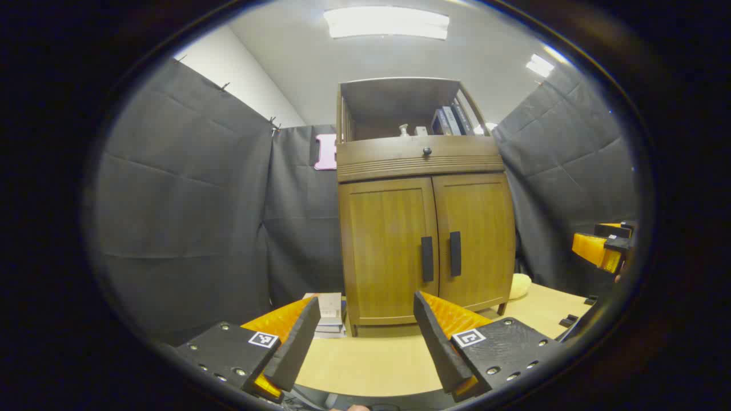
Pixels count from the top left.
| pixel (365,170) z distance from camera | 57.4 cm. |
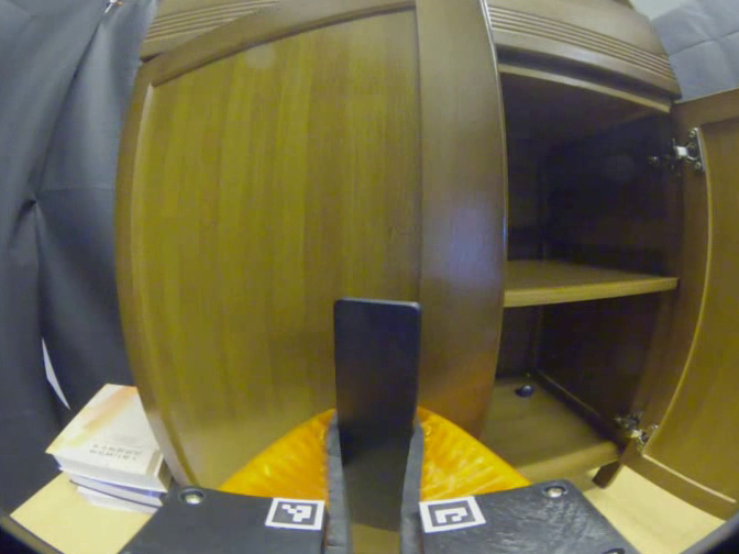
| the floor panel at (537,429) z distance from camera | 47.9 cm. |
